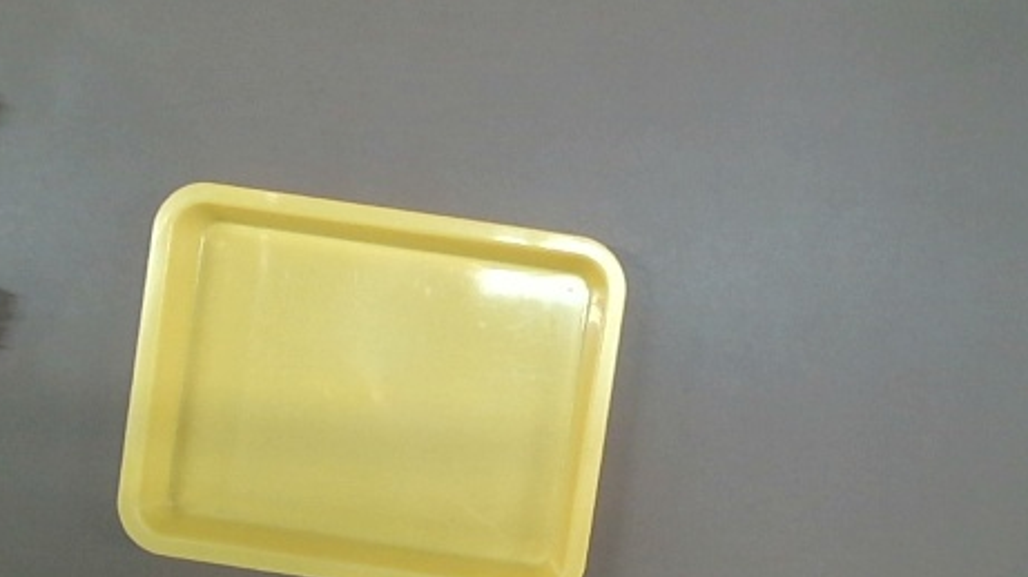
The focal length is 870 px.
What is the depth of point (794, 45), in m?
0.618
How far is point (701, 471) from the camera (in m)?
0.628
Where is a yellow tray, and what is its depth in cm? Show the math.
Position in the image: (369, 404)
Opposite edges: (136, 361), (604, 430)
Apparent size = √((604 − 136)² + (430 − 361)²) = 473 px
Real size ≈ 33.1 cm
Distance from the camera = focal length × real size ÷ apparent size = 870 × 33.1 ÷ 473 = 60.9 cm
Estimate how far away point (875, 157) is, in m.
0.620
